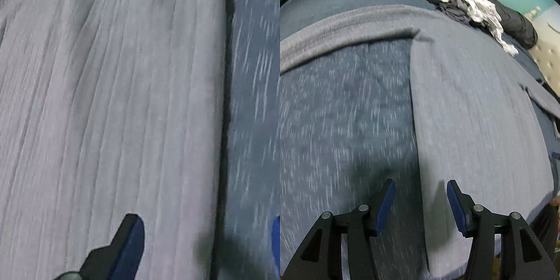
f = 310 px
### Looking at this photo, what's the depth of the spot at pixel column 51, row 25? Use a full sentence.
The depth at the spot at pixel column 51, row 25 is 36.6 centimetres.

### Between the spot at pixel column 267, row 23 and the spot at pixel column 25, row 221, what's closest to the camera? Use a full sentence.
Measured from the camera, the closer of the spot at pixel column 267, row 23 and the spot at pixel column 25, row 221 is the spot at pixel column 267, row 23.

### Work out how far the spot at pixel column 104, row 204 is from the camera's viewpoint. Use a full sentence.
The camera sees the spot at pixel column 104, row 204 at a depth of 21.4 centimetres.

### Could you figure out which of the spot at pixel column 53, row 64 and the spot at pixel column 168, row 190 is farther away? Use a full sentence.
When the spot at pixel column 53, row 64 and the spot at pixel column 168, row 190 are compared by camera distance, the farther is the spot at pixel column 53, row 64.

### What's the depth of the spot at pixel column 30, row 111 in this frame? Use a full sentence.
In this image, the depth of the spot at pixel column 30, row 111 is roughly 32.4 centimetres.

